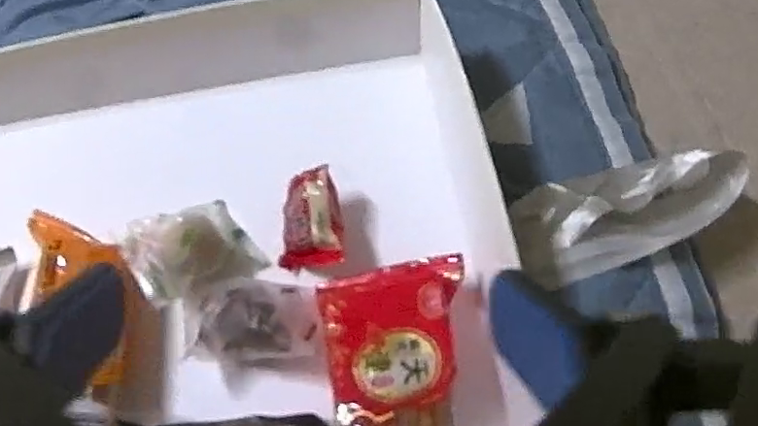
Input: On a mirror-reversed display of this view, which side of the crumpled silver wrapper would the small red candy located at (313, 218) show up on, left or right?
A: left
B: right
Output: B: right
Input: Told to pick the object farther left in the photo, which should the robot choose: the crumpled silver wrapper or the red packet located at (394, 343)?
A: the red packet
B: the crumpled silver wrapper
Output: A: the red packet
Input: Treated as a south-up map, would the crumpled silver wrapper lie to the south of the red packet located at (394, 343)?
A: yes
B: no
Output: A: yes
